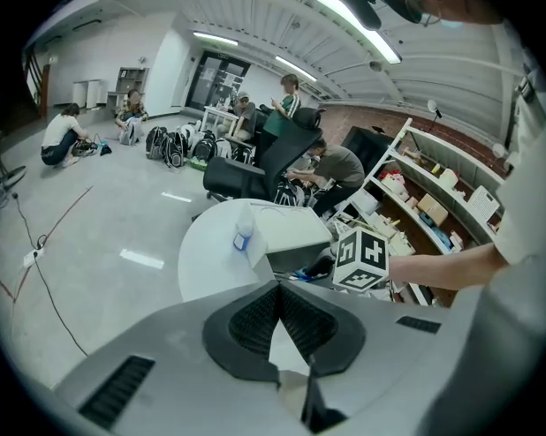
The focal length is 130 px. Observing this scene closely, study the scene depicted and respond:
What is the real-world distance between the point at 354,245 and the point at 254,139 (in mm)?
2554

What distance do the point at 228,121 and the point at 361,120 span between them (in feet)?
9.761

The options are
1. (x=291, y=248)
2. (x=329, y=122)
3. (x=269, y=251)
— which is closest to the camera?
(x=269, y=251)

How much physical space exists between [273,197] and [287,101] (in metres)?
1.573

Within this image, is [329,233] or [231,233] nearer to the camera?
[231,233]

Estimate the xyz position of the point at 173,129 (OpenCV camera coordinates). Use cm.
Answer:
(-228.1, -201.6, 228.5)

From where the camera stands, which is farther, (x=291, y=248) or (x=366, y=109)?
(x=366, y=109)

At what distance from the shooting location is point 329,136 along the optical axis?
129.98 inches

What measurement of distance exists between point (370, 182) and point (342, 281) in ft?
6.471

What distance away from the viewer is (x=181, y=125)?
102.67 inches

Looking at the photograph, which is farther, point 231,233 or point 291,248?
point 231,233

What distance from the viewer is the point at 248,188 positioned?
30.68 inches

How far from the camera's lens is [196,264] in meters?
0.234

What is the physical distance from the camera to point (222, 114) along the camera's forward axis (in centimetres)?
176.2

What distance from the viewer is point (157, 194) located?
40.73 inches

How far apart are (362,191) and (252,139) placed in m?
2.010

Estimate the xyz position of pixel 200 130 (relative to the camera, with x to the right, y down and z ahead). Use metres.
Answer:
(-1.195, -1.446, 1.804)

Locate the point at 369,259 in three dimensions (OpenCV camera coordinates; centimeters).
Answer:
(13.0, 5.7, 15.2)

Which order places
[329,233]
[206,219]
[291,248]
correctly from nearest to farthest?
1. [291,248]
2. [206,219]
3. [329,233]

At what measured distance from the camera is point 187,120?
310.0cm

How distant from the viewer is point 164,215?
94.4cm

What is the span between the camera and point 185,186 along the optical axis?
1.282 meters

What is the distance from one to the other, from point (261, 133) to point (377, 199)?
80.86 inches
